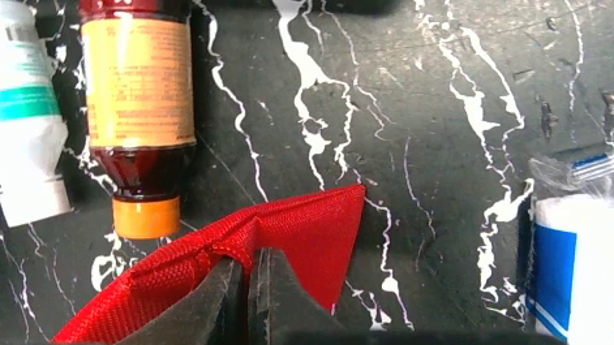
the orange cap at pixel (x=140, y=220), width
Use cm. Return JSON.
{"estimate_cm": 1.5}

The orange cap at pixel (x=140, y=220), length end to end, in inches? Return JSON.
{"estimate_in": 1.1}

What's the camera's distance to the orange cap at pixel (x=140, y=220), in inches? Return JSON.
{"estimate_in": 8.5}

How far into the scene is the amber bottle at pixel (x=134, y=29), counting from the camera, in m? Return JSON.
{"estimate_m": 0.193}

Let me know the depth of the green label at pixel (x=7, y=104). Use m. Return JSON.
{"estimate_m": 0.222}

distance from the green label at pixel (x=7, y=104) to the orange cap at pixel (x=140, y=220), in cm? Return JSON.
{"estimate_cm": 7.9}

